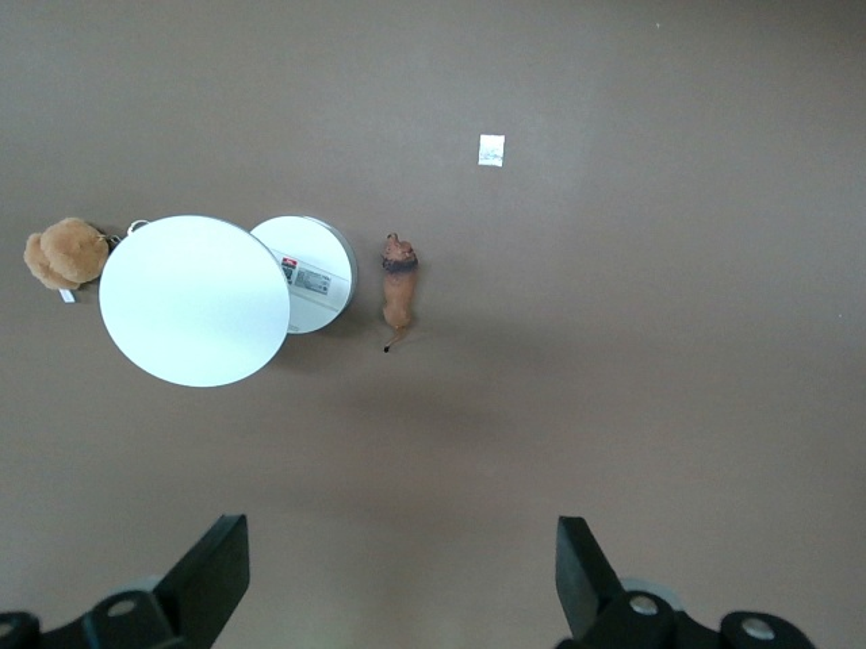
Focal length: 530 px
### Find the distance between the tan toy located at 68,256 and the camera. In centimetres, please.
51.1

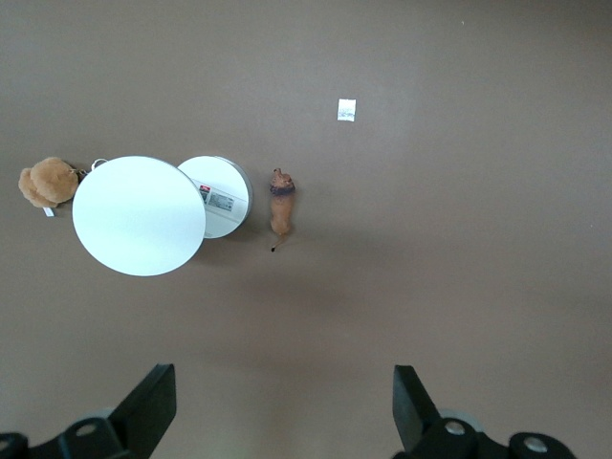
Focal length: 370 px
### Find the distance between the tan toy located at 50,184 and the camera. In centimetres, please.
51.4

